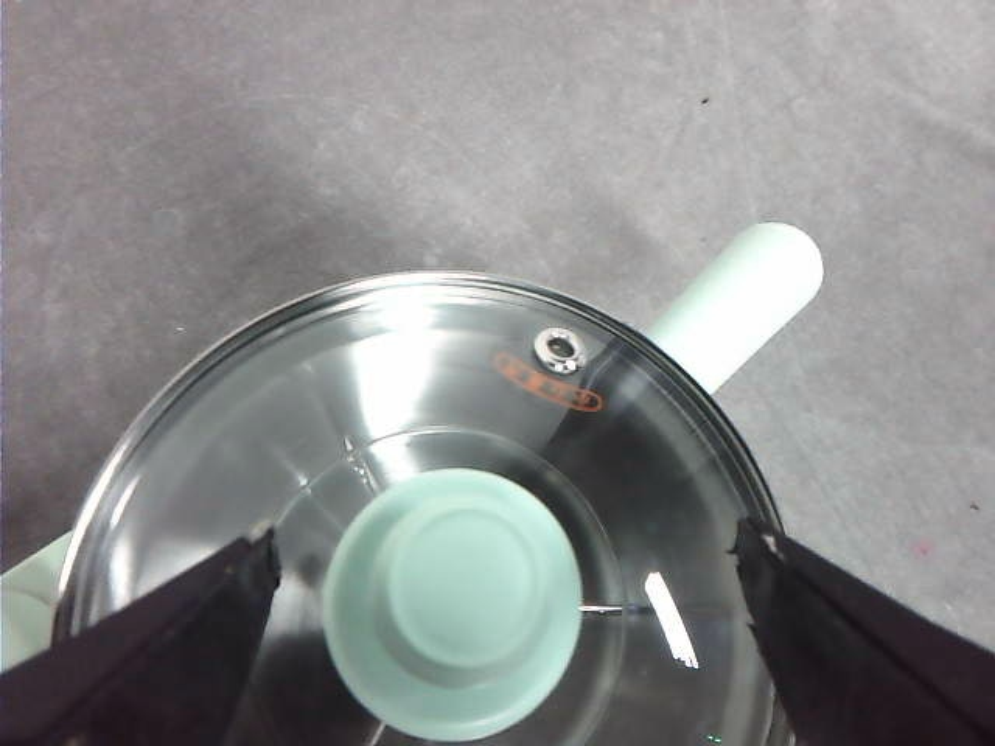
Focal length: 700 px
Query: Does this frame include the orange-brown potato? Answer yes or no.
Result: no
